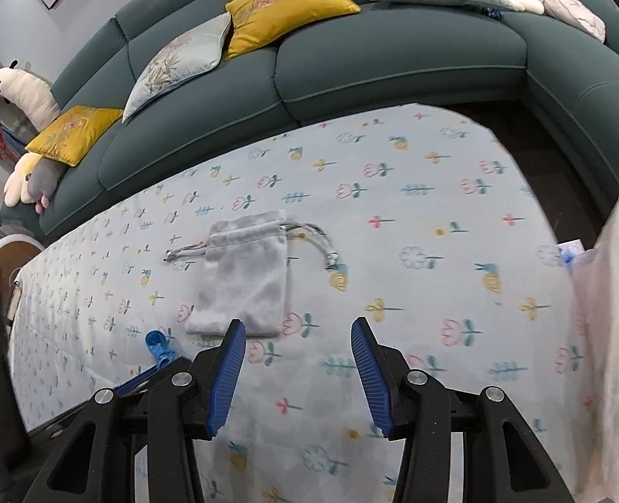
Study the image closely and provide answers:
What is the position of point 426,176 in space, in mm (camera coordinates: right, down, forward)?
(89, -57, 189)

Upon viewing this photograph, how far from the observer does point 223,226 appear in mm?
216

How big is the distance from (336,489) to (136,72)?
1.498 meters

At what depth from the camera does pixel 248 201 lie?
0.781 ft

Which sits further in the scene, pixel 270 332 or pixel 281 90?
pixel 281 90

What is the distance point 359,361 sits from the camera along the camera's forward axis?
0.105 meters

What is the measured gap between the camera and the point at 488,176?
171 mm

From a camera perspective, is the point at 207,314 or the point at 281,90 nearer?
the point at 207,314

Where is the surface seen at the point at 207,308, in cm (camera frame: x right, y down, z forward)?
(-7.5, 4.2, 19.0)

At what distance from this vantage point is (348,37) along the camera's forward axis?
504mm

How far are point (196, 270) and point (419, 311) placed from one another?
175mm

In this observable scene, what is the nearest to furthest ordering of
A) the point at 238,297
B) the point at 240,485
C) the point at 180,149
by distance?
the point at 240,485 < the point at 238,297 < the point at 180,149

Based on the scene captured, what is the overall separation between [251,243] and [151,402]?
14.9cm

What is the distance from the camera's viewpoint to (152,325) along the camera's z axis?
0.205 m

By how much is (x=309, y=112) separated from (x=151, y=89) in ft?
1.772

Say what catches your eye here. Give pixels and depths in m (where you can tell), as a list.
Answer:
- pouch [243,284]: 0.189 m
- white bag [618,315]
- sofa [384,59]: 0.494 m
- tape [160,346]: 0.181 m

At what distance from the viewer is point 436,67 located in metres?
0.485

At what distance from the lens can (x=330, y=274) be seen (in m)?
0.176
